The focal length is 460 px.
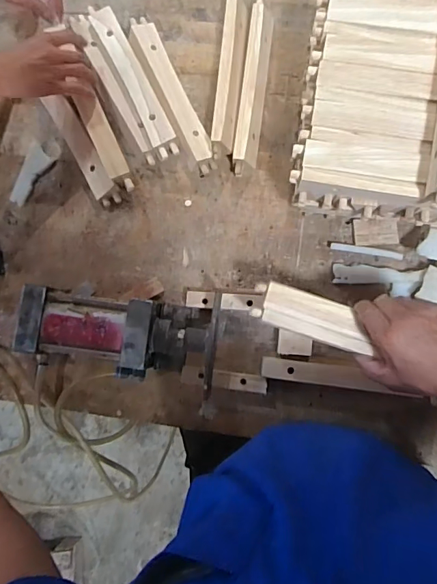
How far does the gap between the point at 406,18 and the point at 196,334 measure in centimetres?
50.6

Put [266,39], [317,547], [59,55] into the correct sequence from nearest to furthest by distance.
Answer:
1. [317,547]
2. [59,55]
3. [266,39]

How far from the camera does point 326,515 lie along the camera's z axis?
1.146ft

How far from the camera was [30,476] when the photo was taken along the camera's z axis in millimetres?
1605

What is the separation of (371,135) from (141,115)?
1.145ft

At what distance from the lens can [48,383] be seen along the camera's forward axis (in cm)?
71.9

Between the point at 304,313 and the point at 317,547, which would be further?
the point at 304,313

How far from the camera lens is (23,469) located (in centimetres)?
161.4

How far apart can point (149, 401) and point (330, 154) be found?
443 millimetres

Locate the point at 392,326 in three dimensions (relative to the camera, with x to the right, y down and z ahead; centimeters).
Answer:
(19.3, 3.8, 50.3)

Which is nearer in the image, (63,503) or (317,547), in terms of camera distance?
(317,547)

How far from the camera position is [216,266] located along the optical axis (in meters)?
0.711

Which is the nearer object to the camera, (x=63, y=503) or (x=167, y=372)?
(x=167, y=372)

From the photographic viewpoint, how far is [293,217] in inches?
27.95

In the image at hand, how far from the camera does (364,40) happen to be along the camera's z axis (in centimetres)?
56.7

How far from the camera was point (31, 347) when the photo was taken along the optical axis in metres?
0.626

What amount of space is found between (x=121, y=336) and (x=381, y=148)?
1.332ft

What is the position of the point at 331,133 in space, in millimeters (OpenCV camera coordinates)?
(138, -192, 554)

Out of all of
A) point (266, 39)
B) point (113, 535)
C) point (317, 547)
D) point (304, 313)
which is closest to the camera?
point (317, 547)

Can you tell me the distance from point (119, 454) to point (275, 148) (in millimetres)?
1283

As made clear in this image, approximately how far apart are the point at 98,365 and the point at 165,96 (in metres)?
0.433

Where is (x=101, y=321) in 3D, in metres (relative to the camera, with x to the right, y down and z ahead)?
(-0.160, 0.041, 0.623)

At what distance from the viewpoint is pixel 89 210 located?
73.9 centimetres
